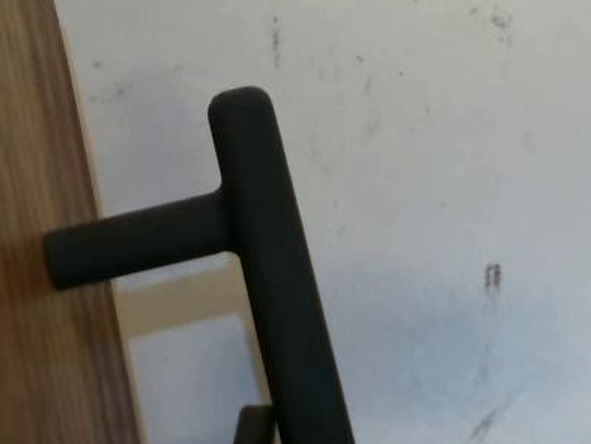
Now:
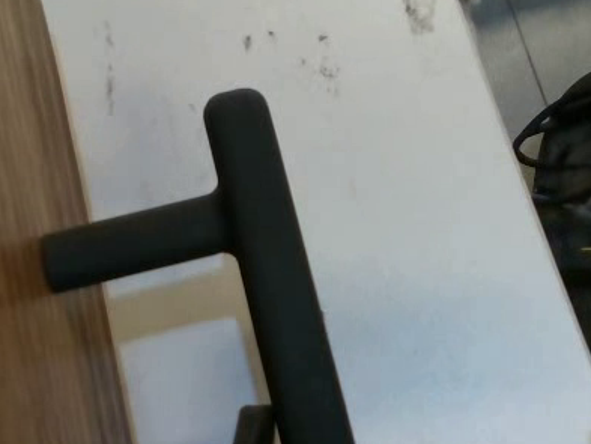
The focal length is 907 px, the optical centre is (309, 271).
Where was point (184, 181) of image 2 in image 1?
[353, 133]
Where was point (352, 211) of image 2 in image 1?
[528, 163]
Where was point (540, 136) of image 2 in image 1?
out of view
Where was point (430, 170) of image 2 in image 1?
out of view
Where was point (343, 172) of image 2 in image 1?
[518, 123]
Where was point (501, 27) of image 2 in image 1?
out of view
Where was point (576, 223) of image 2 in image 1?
out of view
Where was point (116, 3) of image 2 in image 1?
out of view
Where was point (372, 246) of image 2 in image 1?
[550, 198]
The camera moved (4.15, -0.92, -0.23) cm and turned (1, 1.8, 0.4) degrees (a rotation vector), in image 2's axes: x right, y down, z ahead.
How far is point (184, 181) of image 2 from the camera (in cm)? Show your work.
In image 1: (353, 133)
Lens distortion: small
Corrected for the turn = (353, 133) rotated by (-1, -1.8, -0.4) degrees = (323, 149)
Shift in x = 323 - 184 = 139 px
Pixels from centre = 323 - 309 = 14 px
Depth = (focal length × move right - pixels from centre × move ahead) / shift = (907 × 4.15 - 14 × (-0.23)) / 139 = (3764.05 - (-3.22)) / 139 = 3767.27 / 139 = 27.1 cm
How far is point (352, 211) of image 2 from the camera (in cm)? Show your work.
In image 1: (528, 163)
Lens distortion: small
Corrected for the turn = (528, 163) rotated by (-1, -1.8, -0.4) degrees = (497, 178)
Shift in x = 497 - 352 = 145 px
Pixels from centre = 497 - 309 = 188 px
Depth = (focal length × move right - pixels from centre × move ahead) / shift = (907 × 4.15 - 188 × (-0.23)) / 145 = (3764.05 - (-43.24)) / 145 = 3807.29 / 145 = 26.3 cm
